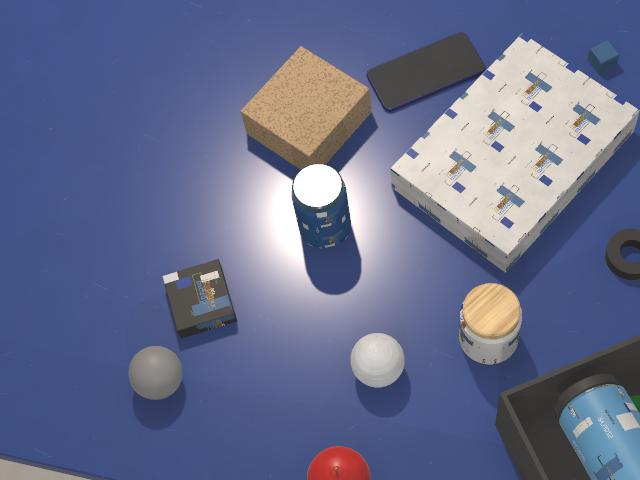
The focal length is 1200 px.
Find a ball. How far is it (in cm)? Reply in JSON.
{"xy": [377, 360], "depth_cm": 144.8}
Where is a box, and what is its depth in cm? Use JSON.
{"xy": [199, 298], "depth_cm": 154.3}
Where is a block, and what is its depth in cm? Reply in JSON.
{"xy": [603, 57], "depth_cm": 164.7}
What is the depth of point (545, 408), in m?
1.47
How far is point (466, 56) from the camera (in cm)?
169.1
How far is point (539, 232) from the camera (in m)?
1.56
